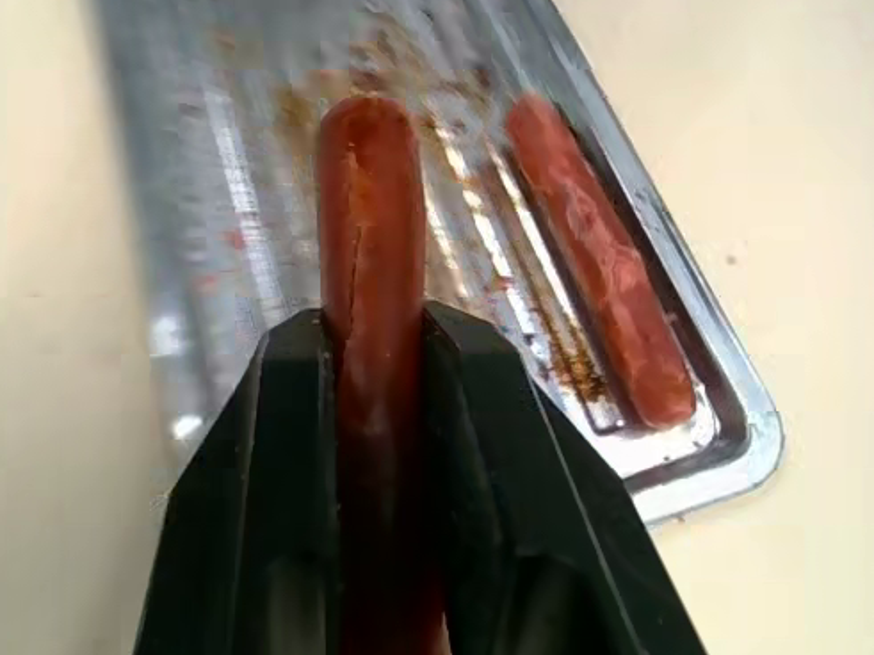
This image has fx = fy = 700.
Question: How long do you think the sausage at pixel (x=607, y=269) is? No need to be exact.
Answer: roughly 0.09 meters

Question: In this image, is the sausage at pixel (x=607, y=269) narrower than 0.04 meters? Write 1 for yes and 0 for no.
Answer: 1

